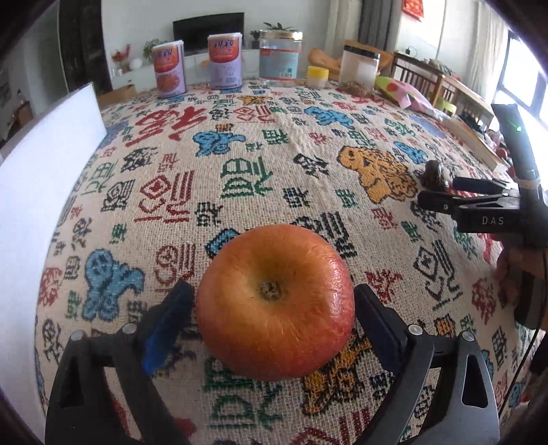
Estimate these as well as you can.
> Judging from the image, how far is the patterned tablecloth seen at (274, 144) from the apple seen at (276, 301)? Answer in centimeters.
17.8 centimeters
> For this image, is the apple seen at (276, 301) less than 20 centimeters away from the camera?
yes
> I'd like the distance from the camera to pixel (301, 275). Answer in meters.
0.080 meters
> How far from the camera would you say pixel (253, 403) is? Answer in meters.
0.078 meters
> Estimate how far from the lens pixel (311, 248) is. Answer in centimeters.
8.6 centimeters
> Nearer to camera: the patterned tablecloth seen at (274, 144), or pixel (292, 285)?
pixel (292, 285)
